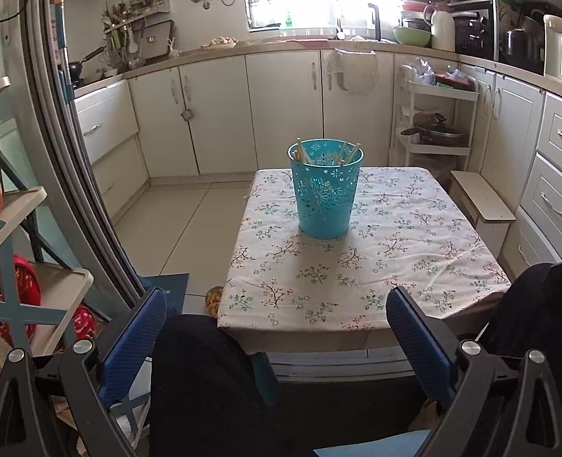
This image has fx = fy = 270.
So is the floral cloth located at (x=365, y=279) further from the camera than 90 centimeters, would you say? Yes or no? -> no
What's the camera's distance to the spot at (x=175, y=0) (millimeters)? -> 1284
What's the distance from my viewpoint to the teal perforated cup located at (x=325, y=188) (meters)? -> 0.445
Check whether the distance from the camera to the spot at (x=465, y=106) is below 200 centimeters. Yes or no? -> yes
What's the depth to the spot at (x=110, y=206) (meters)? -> 1.268
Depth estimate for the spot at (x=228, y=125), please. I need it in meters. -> 1.374
